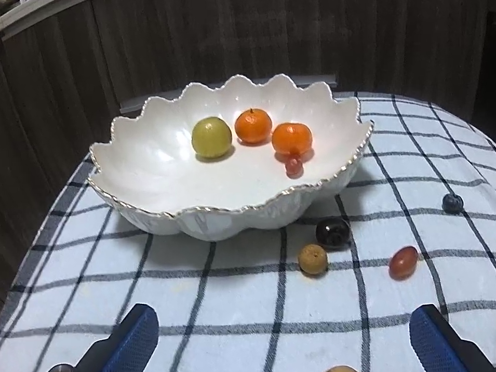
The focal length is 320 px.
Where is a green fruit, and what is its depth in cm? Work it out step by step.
Location: (212, 136)
Endpoints: (191, 144), (232, 134)
Size in pixels = √((232 − 191)² + (144 − 134)²) = 42 px
True size ≈ 4.7 cm
Depth = focal length × true size ÷ size in pixels = 320 × 4.7 ÷ 42 = 35.8 cm
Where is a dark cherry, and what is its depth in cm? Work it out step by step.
Location: (333, 233)
Endpoints: (315, 234), (350, 232)
Size in pixels = √((350 − 315)² + (234 − 232)²) = 35 px
True size ≈ 2.9 cm
Depth = focal length × true size ÷ size in pixels = 320 × 2.9 ÷ 35 = 26.5 cm
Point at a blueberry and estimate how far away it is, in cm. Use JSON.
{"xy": [452, 202], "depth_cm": 27.1}
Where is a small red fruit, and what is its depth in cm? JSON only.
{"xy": [294, 165], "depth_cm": 31.9}
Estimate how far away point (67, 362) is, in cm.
18.4
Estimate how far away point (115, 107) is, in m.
0.761
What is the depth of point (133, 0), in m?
0.572
